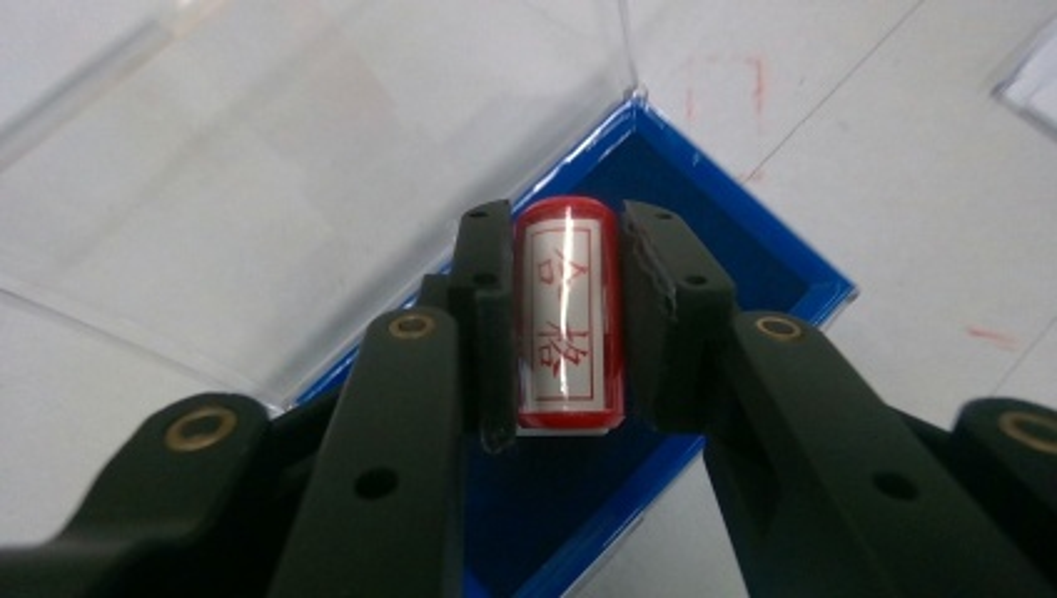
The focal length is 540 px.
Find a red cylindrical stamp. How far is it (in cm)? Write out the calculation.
Pixel: (567, 255)
Endpoints: (565, 197), (572, 429)
Apparent size = √((572 - 565)² + (429 - 197)²) = 232 px
Real size ≈ 4.5 cm
Depth = focal length × real size / apparent size = 540 × 4.5 / 232 = 10.5 cm
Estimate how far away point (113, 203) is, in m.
0.175
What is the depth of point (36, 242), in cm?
17.2
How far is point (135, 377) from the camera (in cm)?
16.3
